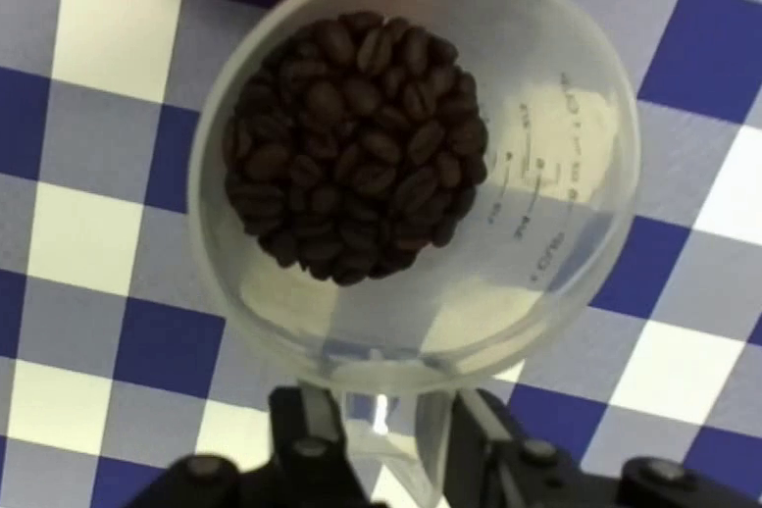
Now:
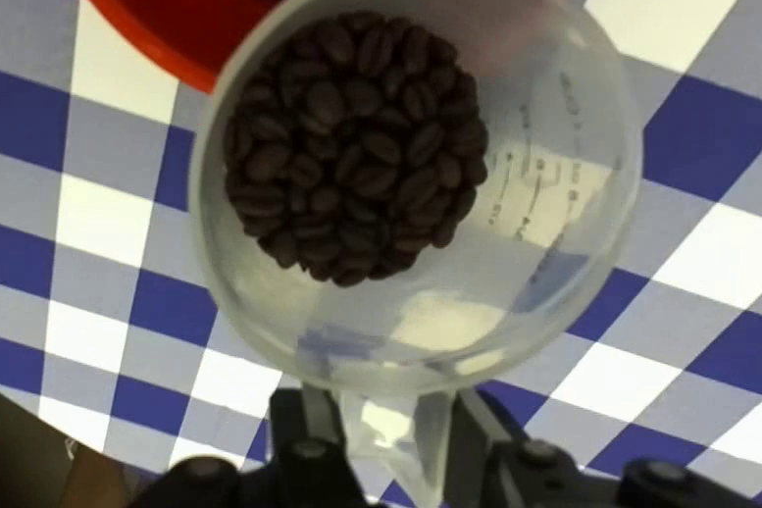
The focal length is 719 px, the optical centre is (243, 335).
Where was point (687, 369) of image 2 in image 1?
[749, 340]
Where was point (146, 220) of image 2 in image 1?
[135, 232]
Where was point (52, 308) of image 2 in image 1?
[18, 371]
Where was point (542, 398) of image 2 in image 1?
[601, 406]
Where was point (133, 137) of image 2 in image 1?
[122, 126]
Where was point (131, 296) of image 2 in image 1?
[117, 340]
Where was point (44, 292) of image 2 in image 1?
[10, 350]
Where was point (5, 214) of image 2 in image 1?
out of view
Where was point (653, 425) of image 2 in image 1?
[727, 425]
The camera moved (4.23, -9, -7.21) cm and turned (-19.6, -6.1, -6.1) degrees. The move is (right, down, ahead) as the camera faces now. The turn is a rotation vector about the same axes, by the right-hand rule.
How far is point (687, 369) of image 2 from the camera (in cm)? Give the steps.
Same point in image 1: (749, 340)
Lens distortion: small
With the camera's turn undone = (749, 340) rotated by (19.6, 6.1, 6.1) degrees = (912, 142)
Parallax in y = 142 - 369 = -227 px
Pixels from centre = 142 - 335 = -193 px
Depth = (focal length * move down - pixels from centre * move ahead) / parallax = (719 * (-9) - (-193) * (-7.21)) / (-227) = (-6471 - 1391.53) / (-227) = -7862.53 / (-227) = 34.6 cm
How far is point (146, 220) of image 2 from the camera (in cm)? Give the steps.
Same point in image 1: (135, 232)
Lens distortion: small
With the camera's turn undone = (135, 232) rotated by (19.6, 6.1, 6.1) degrees = (232, -49)
Parallax in y = -49 - 220 = -269 px
Pixels from centre = -49 - 335 = -384 px
Depth = (focal length * move down - pixels from centre * move ahead) / parallax = (719 * (-9) - (-384) * (-7.21)) / (-269) = (-6471 - 2768.64) / (-269) = -9239.64 / (-269) = 34.3 cm
